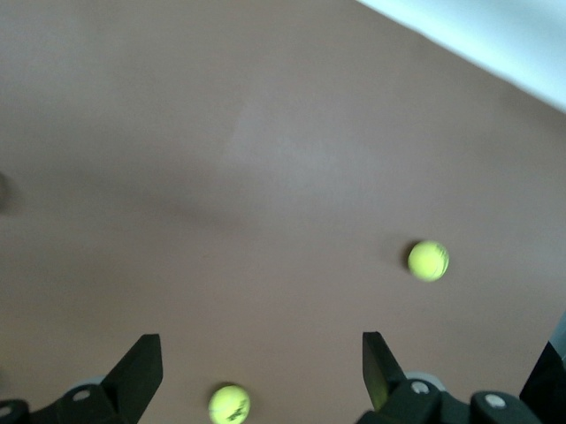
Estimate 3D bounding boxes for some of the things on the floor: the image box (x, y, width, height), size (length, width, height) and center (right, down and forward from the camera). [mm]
yellow tennis ball: [408, 240, 41, 42]; [70, 59, 56]; [261, 87, 624] mm

